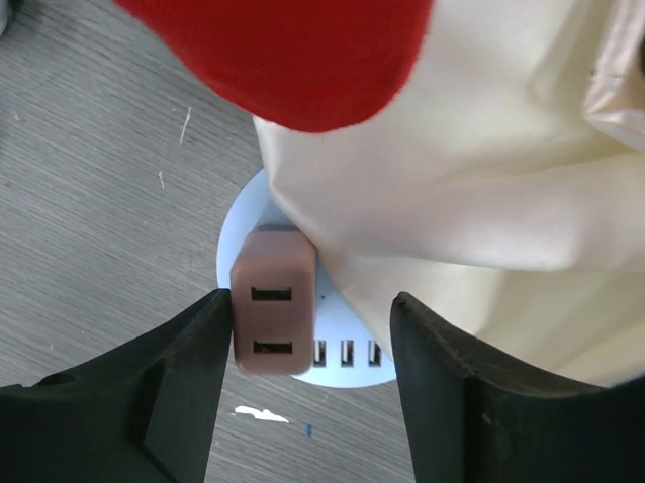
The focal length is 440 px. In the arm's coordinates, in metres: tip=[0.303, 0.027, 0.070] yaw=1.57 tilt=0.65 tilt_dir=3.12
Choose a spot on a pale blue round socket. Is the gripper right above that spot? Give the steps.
Pale blue round socket: pixel (242, 209)
Where the gripper would land: (308, 298)
Error right in the image ≈ -0.026 m
Error up in the image ≈ 0.026 m
Image right, in the arm's axes = (cos(yaw), sin(yaw)) = (cos(1.57), sin(1.57)) = (0.001, 1.000)
Image up, in the arm's axes = (-sin(yaw), cos(yaw)) = (-1.000, 0.001)
Move = error right × image right + error up × image up = -0.026 × (0.001, 1.000) + 0.026 × (-1.000, 0.001) = (-0.026, -0.026) m
Target = tip + move = (0.303, 0.027) + (-0.026, -0.026) = (0.277, 0.001) m
Length of the move = √((-0.026)² + (-0.026)²) = 0.037 m
Lined up (within 0.02 m)? 0.037 ≥ 0.02, so no
